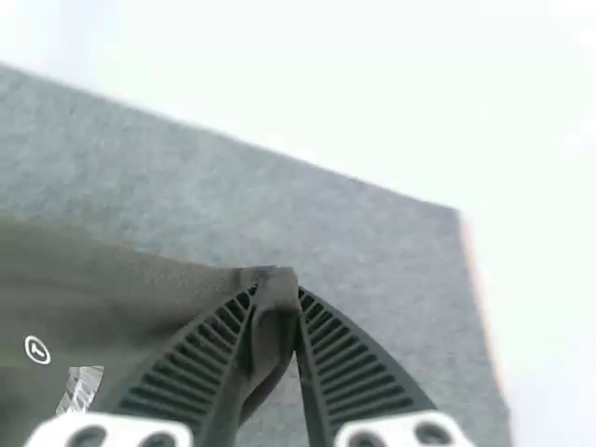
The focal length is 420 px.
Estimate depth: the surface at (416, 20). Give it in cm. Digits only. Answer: 43.2
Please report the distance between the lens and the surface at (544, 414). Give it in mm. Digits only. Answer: 509
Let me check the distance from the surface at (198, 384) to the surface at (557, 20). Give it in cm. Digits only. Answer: 50.1
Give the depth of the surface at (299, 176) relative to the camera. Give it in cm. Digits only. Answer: 56.5
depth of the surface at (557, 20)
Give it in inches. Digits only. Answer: 16.9
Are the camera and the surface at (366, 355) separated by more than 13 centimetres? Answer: nope
